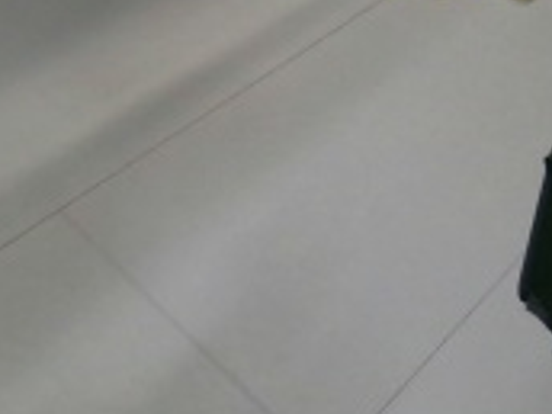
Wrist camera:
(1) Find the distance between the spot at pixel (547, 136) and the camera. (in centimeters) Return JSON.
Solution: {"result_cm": 22.9}
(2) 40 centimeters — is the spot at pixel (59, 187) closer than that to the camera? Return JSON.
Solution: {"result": true}
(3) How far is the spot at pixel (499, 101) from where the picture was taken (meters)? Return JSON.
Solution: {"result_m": 0.235}
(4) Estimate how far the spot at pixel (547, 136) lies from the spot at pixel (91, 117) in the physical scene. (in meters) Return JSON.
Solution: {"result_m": 0.140}
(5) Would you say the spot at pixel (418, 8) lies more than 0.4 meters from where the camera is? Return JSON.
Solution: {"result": false}
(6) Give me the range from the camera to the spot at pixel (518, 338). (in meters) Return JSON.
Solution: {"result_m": 0.181}
